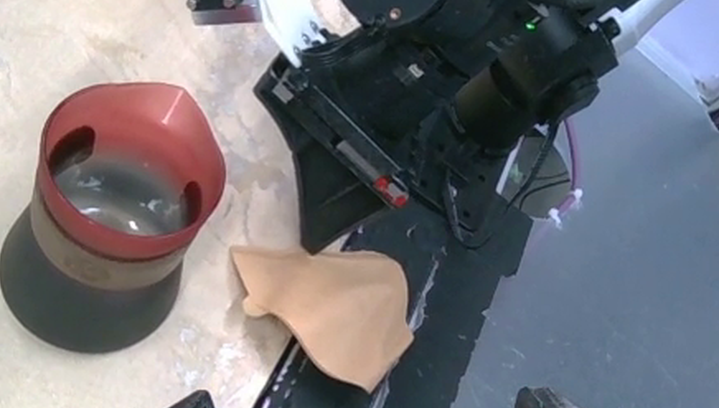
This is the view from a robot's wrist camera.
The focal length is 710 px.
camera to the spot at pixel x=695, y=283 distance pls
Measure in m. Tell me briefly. In this image, the depth of the spot at pixel x=695, y=283 is roughly 0.626 meters.
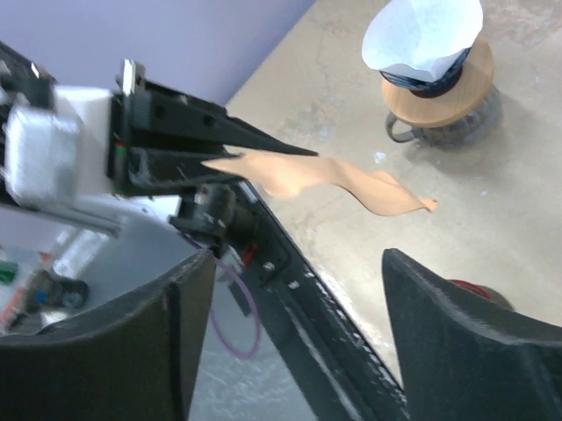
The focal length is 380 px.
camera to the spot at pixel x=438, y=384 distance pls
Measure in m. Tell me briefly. In this image, the depth of the spot at pixel x=438, y=384 is roughly 0.085 meters.
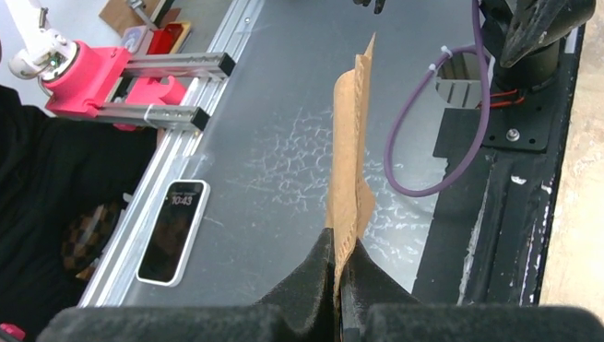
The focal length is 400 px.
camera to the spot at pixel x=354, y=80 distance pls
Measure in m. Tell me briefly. In this image, the depth of the spot at pixel x=354, y=80 is roughly 0.120 meters.
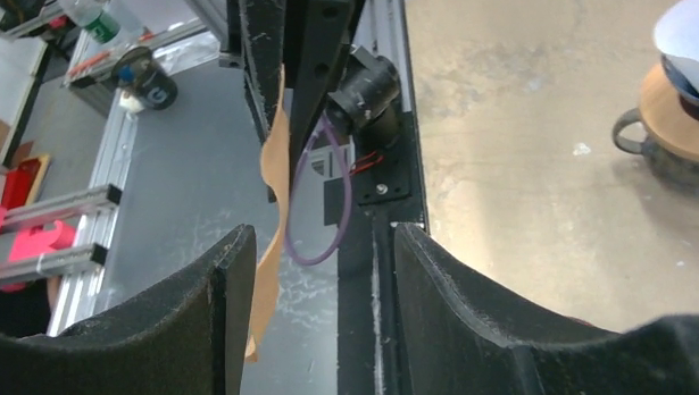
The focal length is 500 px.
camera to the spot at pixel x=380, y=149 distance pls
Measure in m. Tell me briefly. In this image, the depth of the spot at pixel x=380, y=149 is roughly 0.640 meters.
